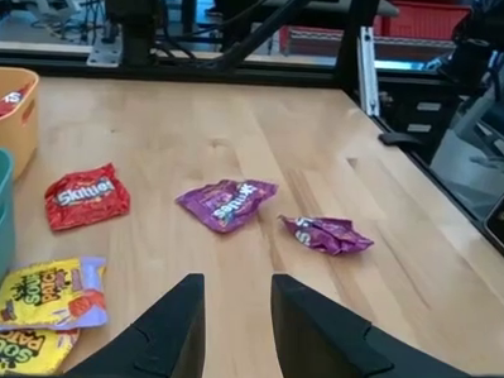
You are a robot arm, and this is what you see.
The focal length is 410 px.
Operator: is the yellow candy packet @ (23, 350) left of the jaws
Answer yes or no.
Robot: yes
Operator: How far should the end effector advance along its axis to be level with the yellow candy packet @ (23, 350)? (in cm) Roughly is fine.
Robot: Along where the gripper points, the separation between its tips and the yellow candy packet @ (23, 350) is 11 centimeters.
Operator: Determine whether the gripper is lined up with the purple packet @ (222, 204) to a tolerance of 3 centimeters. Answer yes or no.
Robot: no
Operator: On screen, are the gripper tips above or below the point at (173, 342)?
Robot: In the 2D image, the gripper tips are above the point at (173, 342).
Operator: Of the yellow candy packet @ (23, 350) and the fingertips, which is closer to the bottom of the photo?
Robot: The yellow candy packet @ (23, 350) is closer to the bottom edge than the fingertips.
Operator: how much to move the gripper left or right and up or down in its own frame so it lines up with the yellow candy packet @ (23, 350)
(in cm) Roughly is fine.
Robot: The in-plane displacement from the gripper axis to the yellow candy packet @ (23, 350) amounts to 13 centimeters left and 11 centimeters down.
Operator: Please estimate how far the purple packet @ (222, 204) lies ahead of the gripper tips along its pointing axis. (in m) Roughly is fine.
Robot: To be level with the purple packet @ (222, 204), the gripper must still advance 0.29 meters.
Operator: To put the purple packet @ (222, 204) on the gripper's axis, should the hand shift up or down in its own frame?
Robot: In the gripper's frame, the vertical direction toward the purple packet @ (222, 204) is down.
